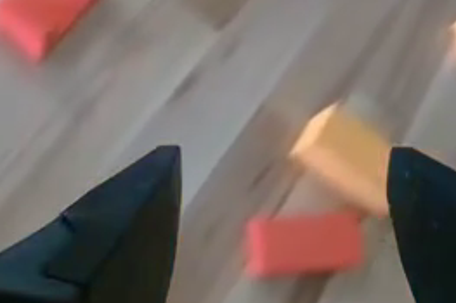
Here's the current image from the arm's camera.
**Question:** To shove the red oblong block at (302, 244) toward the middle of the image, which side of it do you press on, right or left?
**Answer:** right

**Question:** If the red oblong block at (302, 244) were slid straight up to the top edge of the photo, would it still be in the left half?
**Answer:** no

